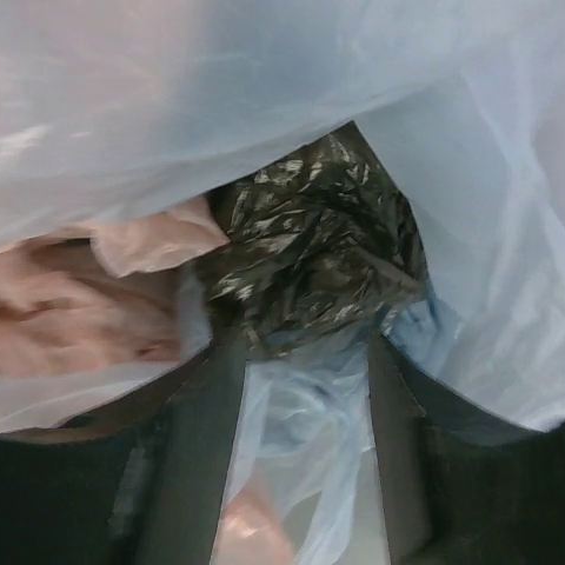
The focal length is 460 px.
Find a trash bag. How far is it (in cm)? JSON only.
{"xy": [312, 253], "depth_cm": 16.8}
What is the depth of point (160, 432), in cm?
7.5
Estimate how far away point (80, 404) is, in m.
0.138
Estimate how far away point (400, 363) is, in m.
0.110
